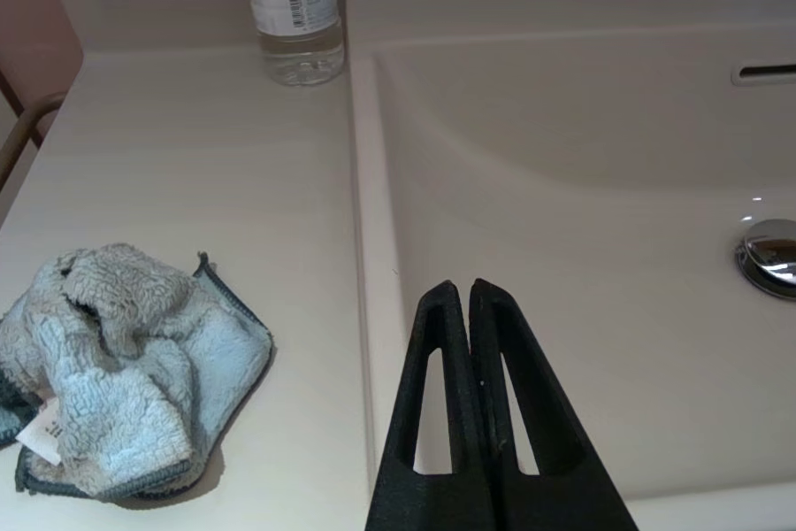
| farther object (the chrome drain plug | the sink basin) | The sink basin |
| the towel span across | 6 inches |
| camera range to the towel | 10 inches |
